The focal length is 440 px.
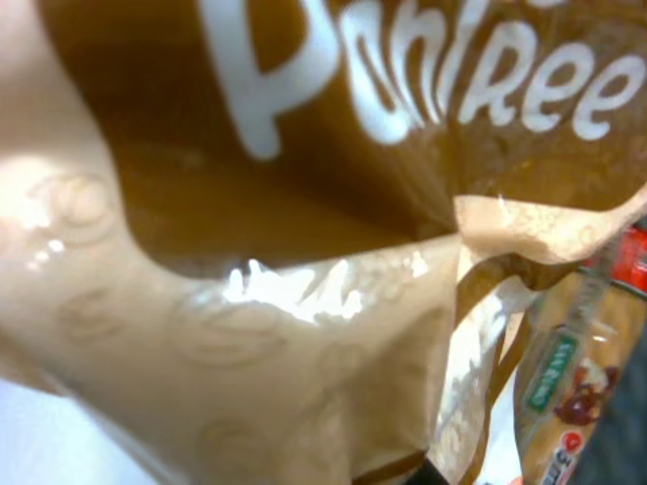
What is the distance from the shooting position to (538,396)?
1.213 feet

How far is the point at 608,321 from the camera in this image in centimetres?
36.4

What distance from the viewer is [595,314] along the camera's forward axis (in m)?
0.369

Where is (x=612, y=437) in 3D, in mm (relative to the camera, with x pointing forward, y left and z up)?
(347, -240, -161)

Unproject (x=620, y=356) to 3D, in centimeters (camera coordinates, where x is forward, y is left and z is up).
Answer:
(35.6, -25.2, -9.7)

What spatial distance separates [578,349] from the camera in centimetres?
36.7

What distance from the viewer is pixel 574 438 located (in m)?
0.353

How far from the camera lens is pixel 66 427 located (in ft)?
1.143

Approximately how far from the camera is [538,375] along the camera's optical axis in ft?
1.230

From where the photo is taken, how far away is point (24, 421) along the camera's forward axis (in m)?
0.328

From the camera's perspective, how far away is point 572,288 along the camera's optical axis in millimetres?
381

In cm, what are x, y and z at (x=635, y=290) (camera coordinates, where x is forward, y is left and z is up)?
(36.1, -26.9, -4.1)

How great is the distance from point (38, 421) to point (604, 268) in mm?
478
